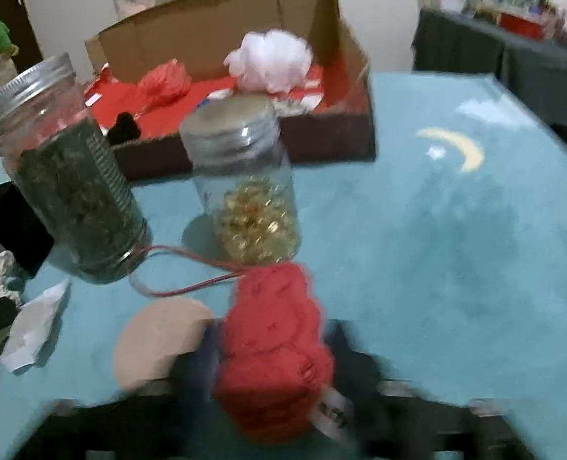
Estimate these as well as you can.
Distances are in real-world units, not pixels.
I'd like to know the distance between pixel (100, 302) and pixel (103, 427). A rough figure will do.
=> 11 cm
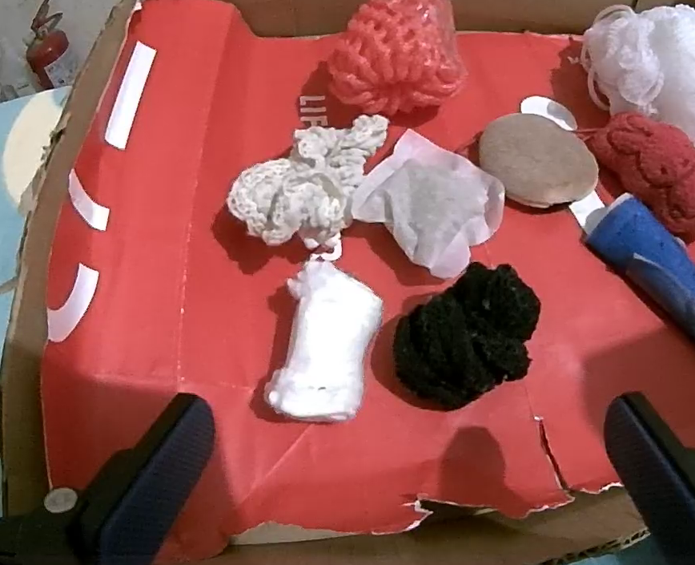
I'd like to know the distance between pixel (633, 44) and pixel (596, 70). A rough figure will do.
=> 3 cm
